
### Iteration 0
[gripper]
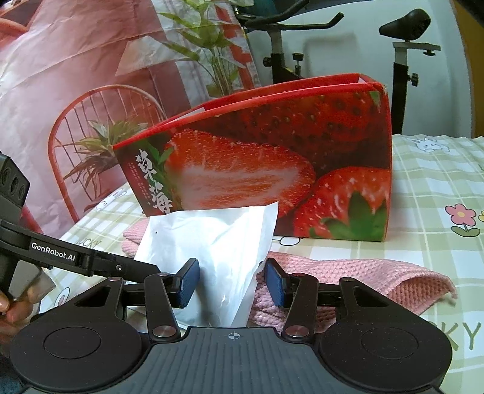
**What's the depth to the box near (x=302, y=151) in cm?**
Roughly 15 cm.

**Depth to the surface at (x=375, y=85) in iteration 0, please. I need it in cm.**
Maybe 10 cm.

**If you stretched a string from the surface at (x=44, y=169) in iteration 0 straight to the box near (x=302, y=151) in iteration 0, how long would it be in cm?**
~67 cm


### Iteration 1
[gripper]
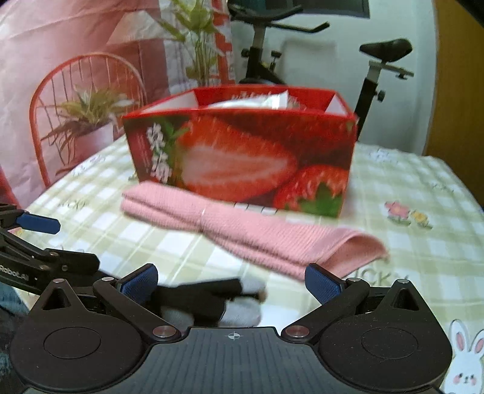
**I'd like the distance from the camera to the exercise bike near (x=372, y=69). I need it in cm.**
It's 67 cm away.


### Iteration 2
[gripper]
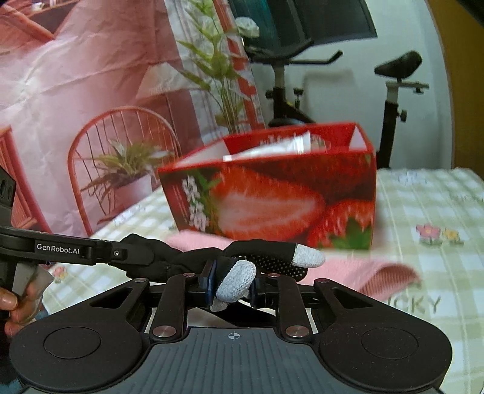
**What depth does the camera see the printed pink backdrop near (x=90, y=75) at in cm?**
Depth: 51 cm.

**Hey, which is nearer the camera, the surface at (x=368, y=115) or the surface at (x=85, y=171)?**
The surface at (x=85, y=171) is closer to the camera.

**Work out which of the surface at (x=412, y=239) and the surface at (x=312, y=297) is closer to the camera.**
The surface at (x=312, y=297) is nearer.

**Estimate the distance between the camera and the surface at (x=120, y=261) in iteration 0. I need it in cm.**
Around 16 cm.

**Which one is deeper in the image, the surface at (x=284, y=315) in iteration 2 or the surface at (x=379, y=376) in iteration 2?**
The surface at (x=284, y=315) in iteration 2 is deeper.

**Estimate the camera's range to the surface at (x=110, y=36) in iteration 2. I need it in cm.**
I'd say 51 cm.

